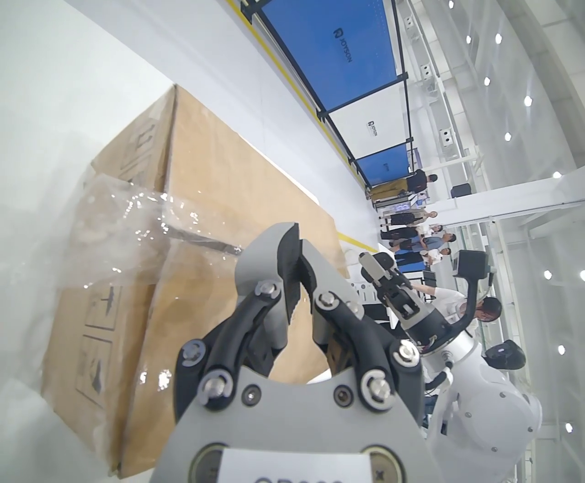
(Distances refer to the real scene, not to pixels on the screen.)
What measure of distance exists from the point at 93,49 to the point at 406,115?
3.602 metres

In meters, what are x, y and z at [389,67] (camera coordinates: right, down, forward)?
(0.989, -1.903, 2.288)

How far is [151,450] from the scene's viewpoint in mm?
101

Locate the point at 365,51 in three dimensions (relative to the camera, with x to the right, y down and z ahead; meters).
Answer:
(0.673, -1.918, 2.104)

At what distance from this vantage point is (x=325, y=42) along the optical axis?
200.9 cm

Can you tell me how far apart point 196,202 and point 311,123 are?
2864 mm

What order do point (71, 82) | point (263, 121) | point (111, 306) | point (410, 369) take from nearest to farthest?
point (410, 369) → point (111, 306) → point (71, 82) → point (263, 121)

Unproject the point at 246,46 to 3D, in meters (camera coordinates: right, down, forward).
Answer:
(-0.415, -1.522, 1.628)

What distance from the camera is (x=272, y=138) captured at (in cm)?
175.0

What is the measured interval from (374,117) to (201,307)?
355.3 cm

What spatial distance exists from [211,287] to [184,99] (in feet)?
0.450

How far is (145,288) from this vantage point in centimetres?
11.2

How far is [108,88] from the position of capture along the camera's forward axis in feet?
0.825

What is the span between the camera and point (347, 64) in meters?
2.236

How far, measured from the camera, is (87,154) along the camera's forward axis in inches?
8.92

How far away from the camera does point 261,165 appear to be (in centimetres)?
22.8

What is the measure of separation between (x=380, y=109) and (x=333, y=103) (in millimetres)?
659

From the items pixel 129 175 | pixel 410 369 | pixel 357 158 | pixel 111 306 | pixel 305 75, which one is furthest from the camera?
pixel 357 158

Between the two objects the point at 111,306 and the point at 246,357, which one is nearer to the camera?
the point at 246,357

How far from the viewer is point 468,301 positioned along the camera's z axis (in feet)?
0.884

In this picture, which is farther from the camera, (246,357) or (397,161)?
(397,161)

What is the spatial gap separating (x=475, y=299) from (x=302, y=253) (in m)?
0.275
